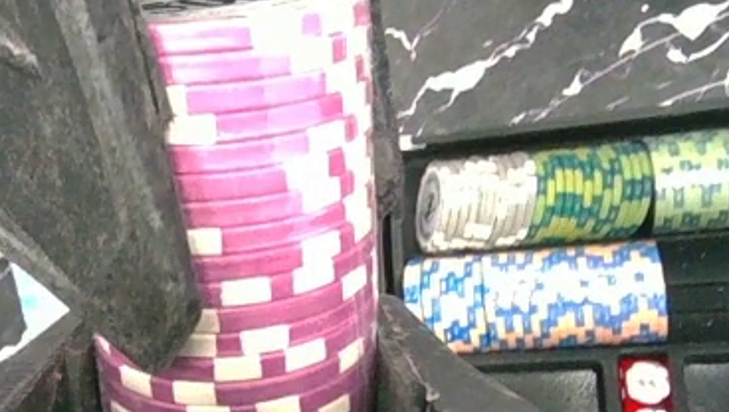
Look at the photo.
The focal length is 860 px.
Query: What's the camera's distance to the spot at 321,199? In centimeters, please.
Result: 10.3 centimeters
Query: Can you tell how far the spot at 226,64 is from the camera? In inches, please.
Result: 3.7 inches
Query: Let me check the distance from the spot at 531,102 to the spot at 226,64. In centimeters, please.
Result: 33.6 centimeters
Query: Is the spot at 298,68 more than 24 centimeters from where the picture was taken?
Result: No
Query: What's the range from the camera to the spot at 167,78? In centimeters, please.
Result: 9.1 centimeters
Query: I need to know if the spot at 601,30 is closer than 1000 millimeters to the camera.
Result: Yes
